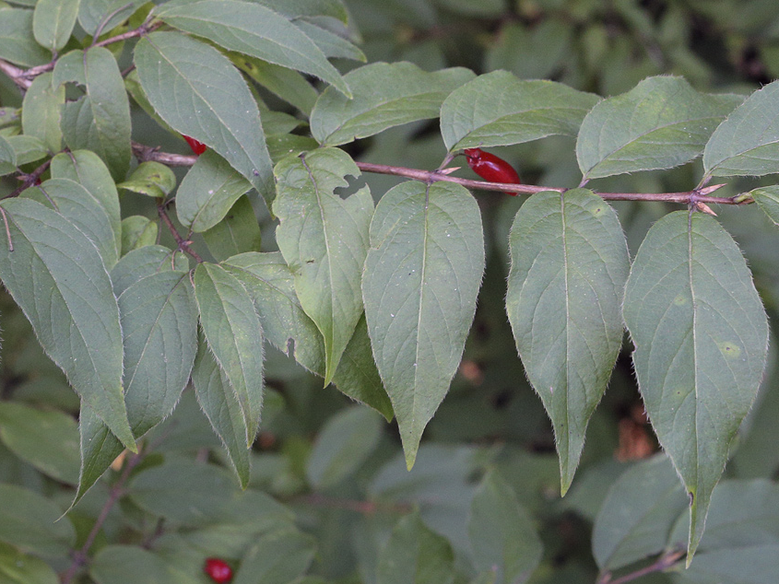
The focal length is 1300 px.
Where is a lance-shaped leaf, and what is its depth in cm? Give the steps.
Position in the image: (695, 345)
Edge pixels: (688, 212), (692, 549)
Size in the image = √((692 - 688)² + (549 - 212)²) = 337 px
True size ≈ 7.0 cm
Distance = focal length × true size / size in the image = 1300 × 7.0 / 337 = 27.0 cm
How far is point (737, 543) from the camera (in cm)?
38.1
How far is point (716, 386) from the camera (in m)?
0.27
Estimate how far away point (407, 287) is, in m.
0.28
